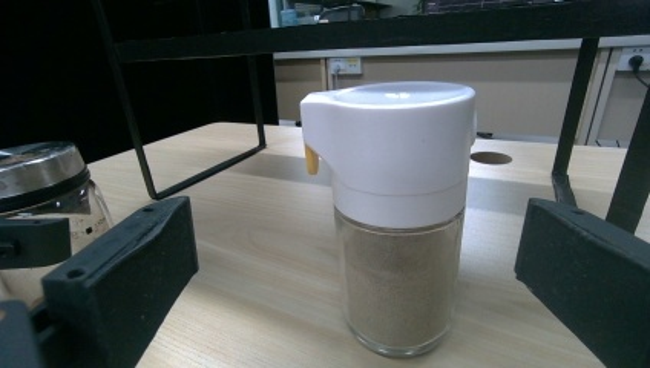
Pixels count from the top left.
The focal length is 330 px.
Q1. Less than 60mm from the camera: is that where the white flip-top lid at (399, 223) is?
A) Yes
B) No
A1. B)

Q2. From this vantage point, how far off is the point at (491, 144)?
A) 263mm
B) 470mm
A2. B)

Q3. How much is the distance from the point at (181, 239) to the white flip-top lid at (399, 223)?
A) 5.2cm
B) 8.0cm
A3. B)

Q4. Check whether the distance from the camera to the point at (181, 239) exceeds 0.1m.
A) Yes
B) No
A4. B)

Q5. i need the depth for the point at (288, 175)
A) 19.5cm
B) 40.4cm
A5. B)

